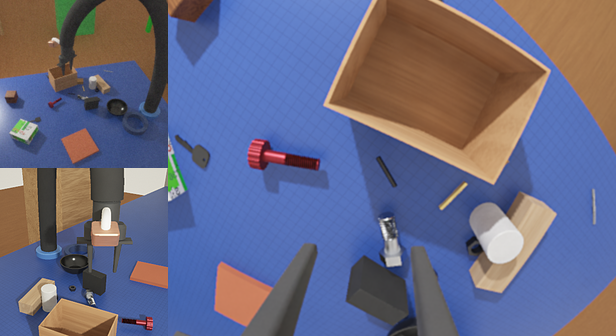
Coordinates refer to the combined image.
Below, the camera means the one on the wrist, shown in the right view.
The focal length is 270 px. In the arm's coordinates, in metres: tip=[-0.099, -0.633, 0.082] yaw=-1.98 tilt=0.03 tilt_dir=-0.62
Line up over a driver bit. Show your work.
Driver bit: at (387, 171)
Going straight down, the gripper lands at: (374, 161)
Gap right in the picture: about 0.011 m
Gap up in the picture: about -0.008 m
Picture right, in the arm's axes = (cos(yaw), sin(yaw)) = (cos(-1.98), sin(-1.98)) = (-0.398, -0.917)
Picture up, in the arm's axes = (-sin(yaw), cos(yaw)) = (0.917, -0.398)
Move = gap right * picture right + gap up * picture up = 0.011 * (-0.398, -0.917) + (-0.008) * (0.917, -0.398) = (-0.012, -0.007) m
New position = tip + move = (-0.099, -0.633) + (-0.012, -0.007) = (-0.111, -0.640) m
Length of the move = sqrt((-0.012)^2 + (-0.007)^2) = 0.014 m
Lined up already (within 0.02 m)? 0.014 < 0.02, so yes
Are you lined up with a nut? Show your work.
Nut: at (475, 250)
Going straight down, the gripper lands at: (374, 161)
Gap right in the picture: about 0.110 m
Gap up in the picture: about -0.101 m
Picture right, in the arm's axes = (cos(yaw), sin(yaw)) = (cos(-1.98), sin(-1.98)) = (-0.398, -0.917)
Picture up, in the arm's axes = (-sin(yaw), cos(yaw)) = (0.917, -0.398)
Move = gap right * picture right + gap up * picture up = 0.110 * (-0.398, -0.917) + (-0.101) * (0.917, -0.398) = (-0.136, -0.061) m
New position = tip + move = (-0.099, -0.633) + (-0.136, -0.061) = (-0.235, -0.694) m
Length of the move = sqrt((-0.136)^2 + (-0.061)^2) = 0.149 m
Lined up (within 0.02 m)? 0.149 >= 0.02, so no
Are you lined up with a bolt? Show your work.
Bolt: at (391, 242)
Going straight down, the gripper lands at: (374, 161)
Gap right in the picture: about 0.016 m
Gap up in the picture: about -0.076 m
Picture right, in the arm's axes = (cos(yaw), sin(yaw)) = (cos(-1.98), sin(-1.98)) = (-0.398, -0.917)
Picture up, in the arm's axes = (-sin(yaw), cos(yaw)) = (0.917, -0.398)
Move = gap right * picture right + gap up * picture up = 0.016 * (-0.398, -0.917) + (-0.076) * (0.917, -0.398) = (-0.076, 0.016) m
New position = tip + move = (-0.099, -0.633) + (-0.076, 0.016) = (-0.175, -0.617) m
Length of the move = sqrt((-0.076)^2 + 0.016^2) = 0.078 m
Lined up (within 0.02 m)? 0.078 >= 0.02, so no
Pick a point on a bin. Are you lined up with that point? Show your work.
Bin: at (438, 81)
Going straight down, the gripper lands at: (374, 161)
Gap right in the picture: about 0.057 m
Gap up in the picture: about 0.076 m
Picture right, in the arm's axes = (cos(yaw), sin(yaw)) = (cos(-1.98), sin(-1.98)) = (-0.398, -0.917)
Picture up, in the arm's axes = (-sin(yaw), cos(yaw)) = (0.917, -0.398)
Move = gap right * picture right + gap up * picture up = 0.057 * (-0.398, -0.917) + 0.076 * (0.917, -0.398) = (0.047, -0.083) m
New position = tip + move = (-0.099, -0.633) + (0.047, -0.083) = (-0.052, -0.716) m
Length of the move = sqrt(0.047^2 + (-0.083)^2) = 0.095 m
Lined up (within 0.02 m)? 0.095 >= 0.02, so no
